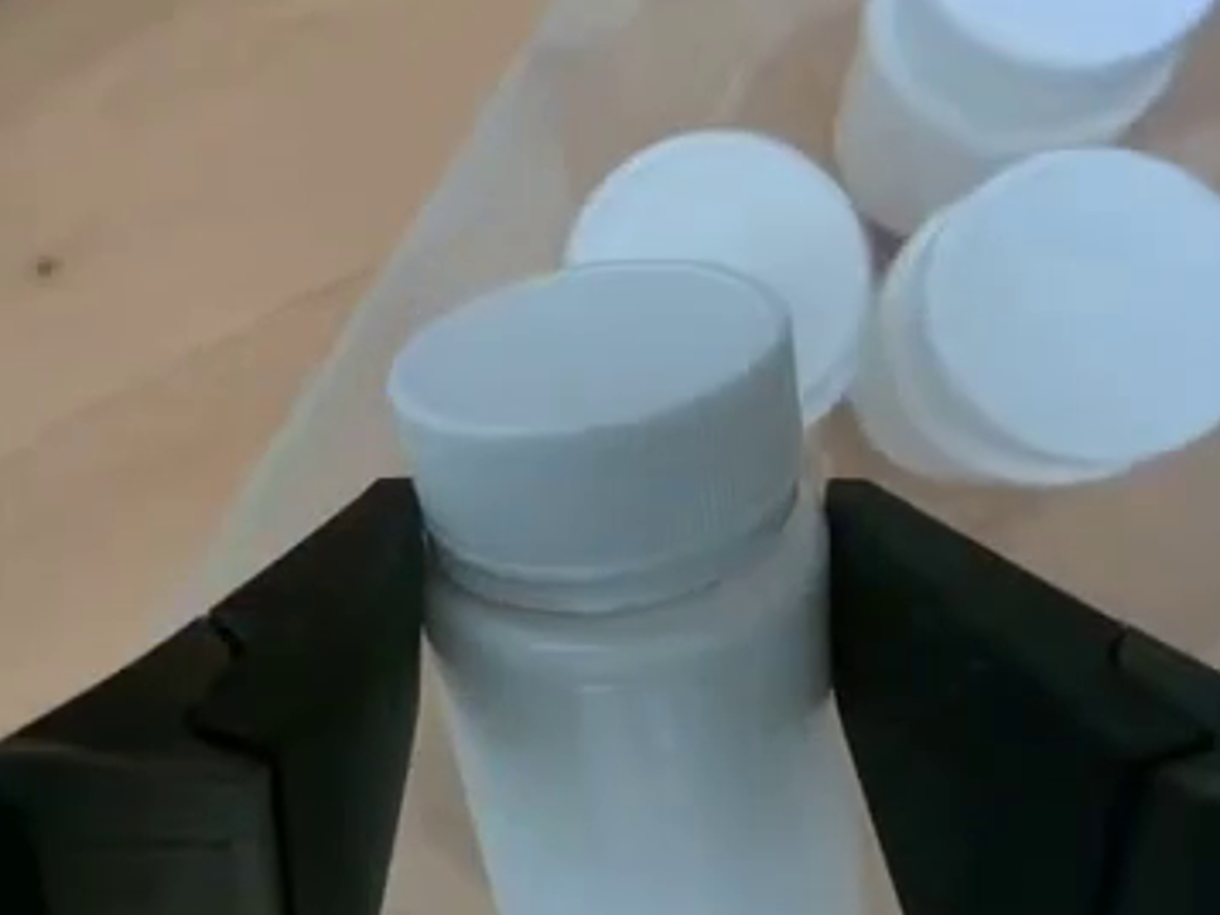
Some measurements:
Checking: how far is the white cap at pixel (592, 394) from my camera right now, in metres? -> 0.09 m.
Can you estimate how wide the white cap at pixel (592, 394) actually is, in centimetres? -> 3 cm.
